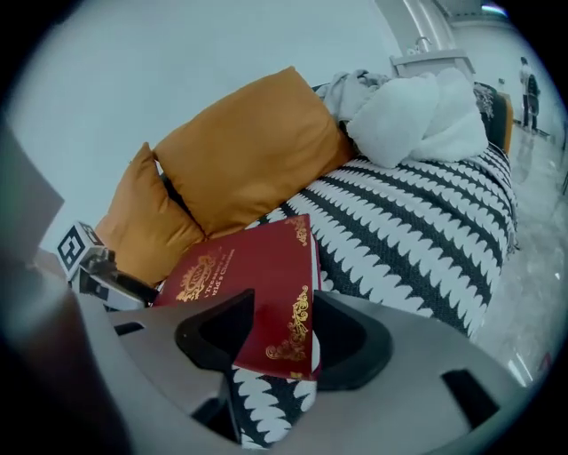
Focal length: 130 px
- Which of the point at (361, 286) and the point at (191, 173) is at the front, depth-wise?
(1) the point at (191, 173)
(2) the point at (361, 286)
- 2
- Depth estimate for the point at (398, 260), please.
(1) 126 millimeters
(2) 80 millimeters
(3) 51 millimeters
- 1
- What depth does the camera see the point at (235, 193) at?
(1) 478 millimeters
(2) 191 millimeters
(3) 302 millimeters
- 3
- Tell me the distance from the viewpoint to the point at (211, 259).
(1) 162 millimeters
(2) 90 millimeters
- 1
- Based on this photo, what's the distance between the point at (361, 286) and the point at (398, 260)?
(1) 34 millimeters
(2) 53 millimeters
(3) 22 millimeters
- 2
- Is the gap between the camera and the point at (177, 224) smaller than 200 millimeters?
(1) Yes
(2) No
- 2
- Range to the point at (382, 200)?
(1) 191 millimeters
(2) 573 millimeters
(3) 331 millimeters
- 1
